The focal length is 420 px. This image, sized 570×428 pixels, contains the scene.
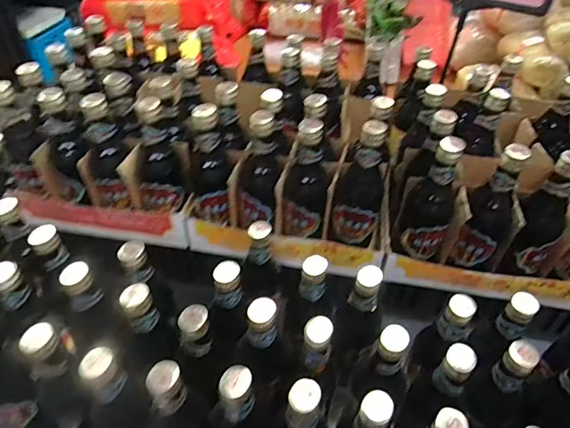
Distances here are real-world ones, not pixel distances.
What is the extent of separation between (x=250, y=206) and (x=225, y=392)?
0.290m

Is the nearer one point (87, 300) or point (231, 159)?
point (87, 300)

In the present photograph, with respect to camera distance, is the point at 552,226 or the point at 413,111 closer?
the point at 552,226

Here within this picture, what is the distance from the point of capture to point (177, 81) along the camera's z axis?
2.212 ft

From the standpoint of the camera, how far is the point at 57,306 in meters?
0.613

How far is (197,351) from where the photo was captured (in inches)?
19.11

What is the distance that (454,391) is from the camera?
45.9cm

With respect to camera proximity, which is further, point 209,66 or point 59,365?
point 209,66

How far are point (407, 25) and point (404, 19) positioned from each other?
45 millimetres

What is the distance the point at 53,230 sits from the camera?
559mm

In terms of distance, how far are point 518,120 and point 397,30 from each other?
42.8 cm

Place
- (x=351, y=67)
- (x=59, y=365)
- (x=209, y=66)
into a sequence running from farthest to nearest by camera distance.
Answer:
(x=351, y=67), (x=209, y=66), (x=59, y=365)

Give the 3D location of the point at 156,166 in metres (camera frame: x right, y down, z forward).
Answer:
(-0.191, -0.070, 0.626)

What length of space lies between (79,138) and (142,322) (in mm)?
313

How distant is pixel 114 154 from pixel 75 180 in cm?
8.0

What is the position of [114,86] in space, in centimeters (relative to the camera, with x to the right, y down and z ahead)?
(-25.8, -19.2, 63.7)

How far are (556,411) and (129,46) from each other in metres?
0.881

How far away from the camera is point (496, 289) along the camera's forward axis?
0.621 meters

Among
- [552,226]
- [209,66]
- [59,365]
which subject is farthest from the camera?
[209,66]

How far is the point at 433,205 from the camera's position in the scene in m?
0.570

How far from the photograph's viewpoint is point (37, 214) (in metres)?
0.719

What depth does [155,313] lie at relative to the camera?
0.516 m

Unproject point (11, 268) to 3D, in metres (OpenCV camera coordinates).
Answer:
(-0.338, 0.068, 0.521)
